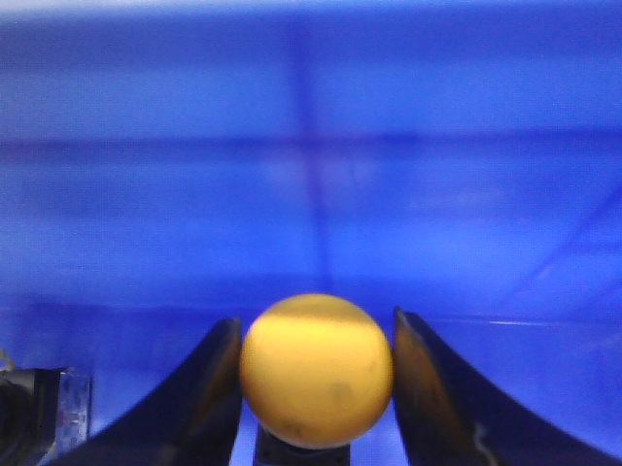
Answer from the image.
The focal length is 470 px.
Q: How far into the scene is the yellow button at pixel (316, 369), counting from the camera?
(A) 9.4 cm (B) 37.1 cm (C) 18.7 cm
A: (A) 9.4 cm
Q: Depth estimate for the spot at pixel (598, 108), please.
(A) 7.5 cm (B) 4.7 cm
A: (A) 7.5 cm
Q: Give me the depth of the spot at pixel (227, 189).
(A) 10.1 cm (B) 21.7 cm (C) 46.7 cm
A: (A) 10.1 cm
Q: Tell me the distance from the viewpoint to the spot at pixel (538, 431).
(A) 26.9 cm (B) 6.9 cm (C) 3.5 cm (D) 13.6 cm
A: (B) 6.9 cm
